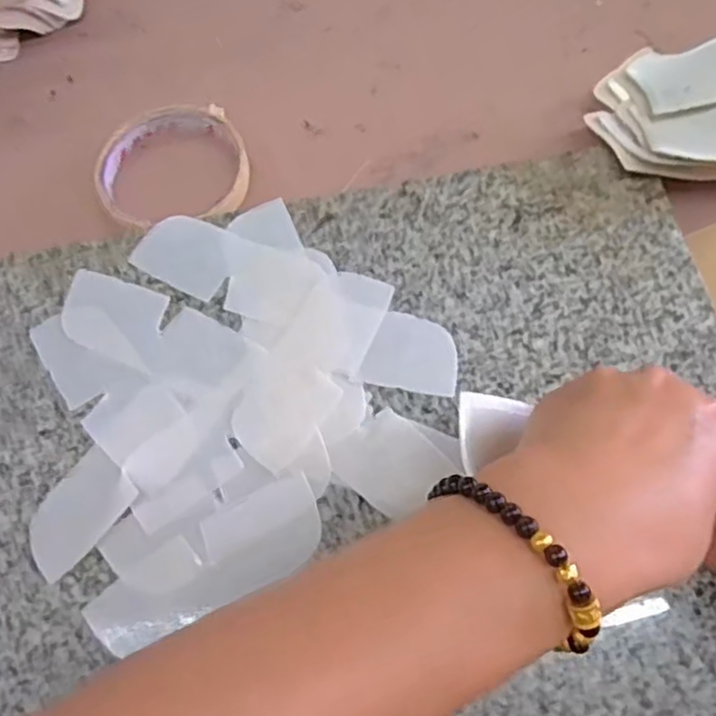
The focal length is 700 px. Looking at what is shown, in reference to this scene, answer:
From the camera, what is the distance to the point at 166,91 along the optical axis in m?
0.43

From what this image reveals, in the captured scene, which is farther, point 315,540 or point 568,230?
point 568,230

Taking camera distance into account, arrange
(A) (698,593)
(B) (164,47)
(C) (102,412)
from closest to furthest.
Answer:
(A) (698,593) → (C) (102,412) → (B) (164,47)

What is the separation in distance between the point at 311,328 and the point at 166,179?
0.14 metres

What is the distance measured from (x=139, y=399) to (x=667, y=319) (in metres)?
0.26

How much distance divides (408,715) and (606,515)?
0.08 metres

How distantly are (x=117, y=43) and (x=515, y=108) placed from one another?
25.8 centimetres

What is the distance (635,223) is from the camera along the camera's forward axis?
366 millimetres

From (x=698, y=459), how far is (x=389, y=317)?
16.4 centimetres

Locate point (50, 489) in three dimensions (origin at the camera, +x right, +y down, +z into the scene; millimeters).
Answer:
(-142, 61, 322)

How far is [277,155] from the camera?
1.358 ft

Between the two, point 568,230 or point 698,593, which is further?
point 568,230

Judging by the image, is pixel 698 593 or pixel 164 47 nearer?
pixel 698 593

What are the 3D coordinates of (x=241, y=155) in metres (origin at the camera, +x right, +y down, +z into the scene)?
(-0.068, -0.119, 0.410)

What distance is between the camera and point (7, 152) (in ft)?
1.37

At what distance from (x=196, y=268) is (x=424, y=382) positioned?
0.13 meters

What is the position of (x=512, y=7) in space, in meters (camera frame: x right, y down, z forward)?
(0.101, -0.229, 0.455)

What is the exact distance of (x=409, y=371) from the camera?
33.9 cm

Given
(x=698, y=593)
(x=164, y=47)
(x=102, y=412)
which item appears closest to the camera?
(x=698, y=593)

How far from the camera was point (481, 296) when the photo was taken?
0.35 meters

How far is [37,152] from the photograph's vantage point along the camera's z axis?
416 mm

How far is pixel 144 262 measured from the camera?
36.4 cm

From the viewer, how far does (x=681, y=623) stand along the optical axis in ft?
0.97
